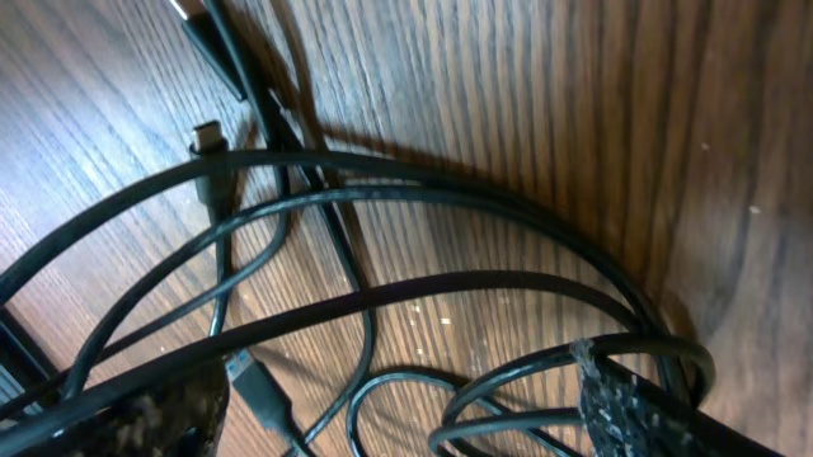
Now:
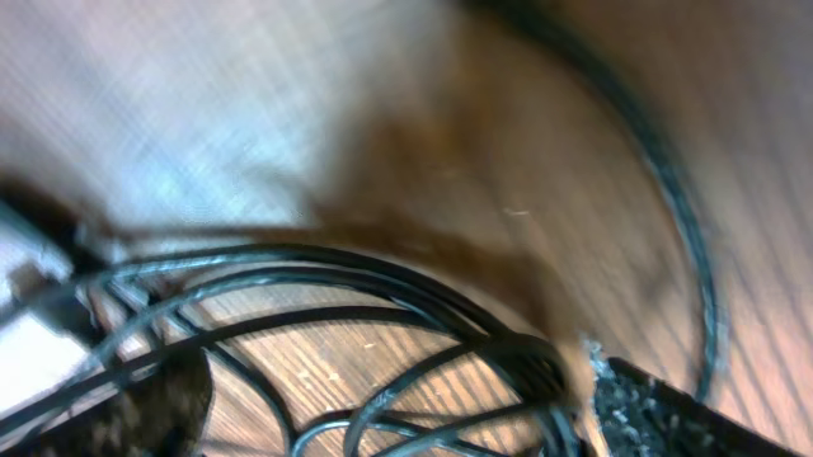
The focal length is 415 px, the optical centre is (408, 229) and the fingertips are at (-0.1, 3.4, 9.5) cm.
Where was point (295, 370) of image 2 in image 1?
[410, 301]
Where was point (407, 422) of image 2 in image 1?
[499, 402]
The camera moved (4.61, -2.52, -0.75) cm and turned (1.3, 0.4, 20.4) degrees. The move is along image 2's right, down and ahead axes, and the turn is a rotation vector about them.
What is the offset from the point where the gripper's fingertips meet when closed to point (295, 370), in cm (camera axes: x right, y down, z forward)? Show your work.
Match in image 1: (410, 301)
Lens distortion: small
With the camera's turn undone = (410, 301) rotated by (-1.3, -0.4, -20.4) degrees = (434, 306)
Disparity in x = 434 − 295 = 139 px
Pixels from centre = 434 − 408 = 26 px
Depth = (focal length × move right − pixels from centre × move ahead) ÷ disparity = (415 × 4.61 − 26 × (-0.75)) ÷ 139 = (1913.15 − (-19.5)) ÷ 139 = 1932.65 ÷ 139 = 13.9 cm
Right of the camera = (x − centre x) × depth ÷ focal length = (295 − 408) × 13.9 ÷ 415 = -3.8 cm
Down from the camera = (y − centre y) × depth ÷ focal length = (370 − 229) × 13.9 ÷ 415 = 4.7 cm
Offset = (right, down, depth) − fingertips = (-3.8, 4.7, 13.9) − (-0.1, 3.4, 9.5) = (-3.7, 1.3, 4.4) cm
Would the fingertips close on that exact spot? no
